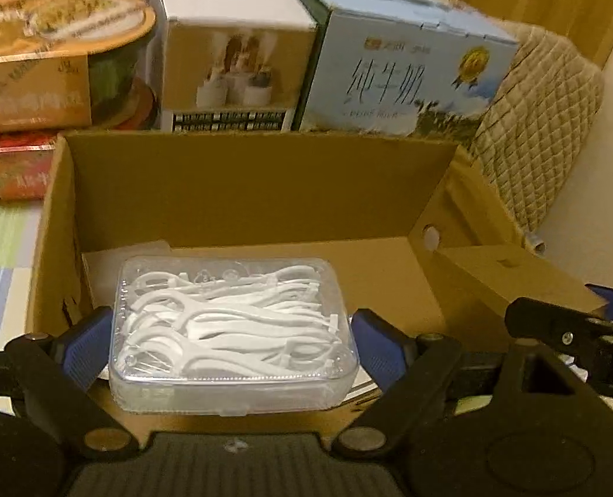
The depth at the white box at (228, 55) is 33 cm.
The range from the camera to pixel (408, 279) is 42 cm.
Seen from the camera, pixel (488, 75) lies at a depth of 46 cm.
Relative to the camera, pixel (162, 73) sits at a depth of 32 cm.
Pixel (375, 125) lies at roughly 45 cm from the camera.
The distance from pixel (408, 279) to pixel (224, 61) is 27 cm.
